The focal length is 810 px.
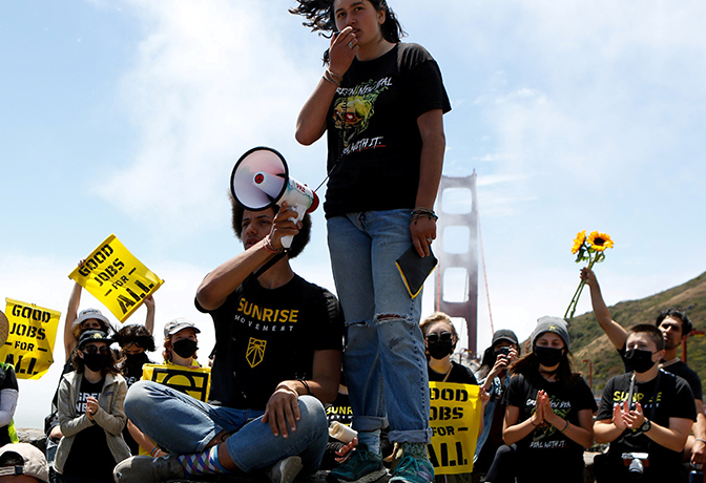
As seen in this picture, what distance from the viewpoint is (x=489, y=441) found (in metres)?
6.05

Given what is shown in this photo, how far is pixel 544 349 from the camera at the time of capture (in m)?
5.13

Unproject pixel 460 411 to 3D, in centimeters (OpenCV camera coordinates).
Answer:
(76, 120, 572)

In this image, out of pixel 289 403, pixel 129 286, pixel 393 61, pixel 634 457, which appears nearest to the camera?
pixel 289 403

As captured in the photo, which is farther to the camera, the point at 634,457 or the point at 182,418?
the point at 634,457

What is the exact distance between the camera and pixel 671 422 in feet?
16.5

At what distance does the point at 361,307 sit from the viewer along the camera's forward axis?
3.68m

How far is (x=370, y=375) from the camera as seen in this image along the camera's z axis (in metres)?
3.66

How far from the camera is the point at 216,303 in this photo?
142 inches

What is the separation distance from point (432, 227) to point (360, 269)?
1.32ft

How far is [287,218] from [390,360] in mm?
748

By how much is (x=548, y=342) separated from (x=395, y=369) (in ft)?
6.63

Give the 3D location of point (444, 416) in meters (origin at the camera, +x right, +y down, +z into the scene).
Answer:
(0.65, 1.23, 5.71)

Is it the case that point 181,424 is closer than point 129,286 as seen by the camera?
Yes

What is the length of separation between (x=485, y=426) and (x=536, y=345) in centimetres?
120

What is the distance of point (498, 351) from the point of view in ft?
21.7

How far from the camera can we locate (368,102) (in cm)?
381

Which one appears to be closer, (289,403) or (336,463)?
(289,403)

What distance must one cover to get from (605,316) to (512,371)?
1.48 metres

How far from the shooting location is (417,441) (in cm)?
336

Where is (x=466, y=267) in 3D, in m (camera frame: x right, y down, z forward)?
(8.72, 2.00, 62.90)

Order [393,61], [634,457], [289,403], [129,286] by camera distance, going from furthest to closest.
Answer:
1. [129,286]
2. [634,457]
3. [393,61]
4. [289,403]

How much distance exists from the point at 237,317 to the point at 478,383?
9.96 ft
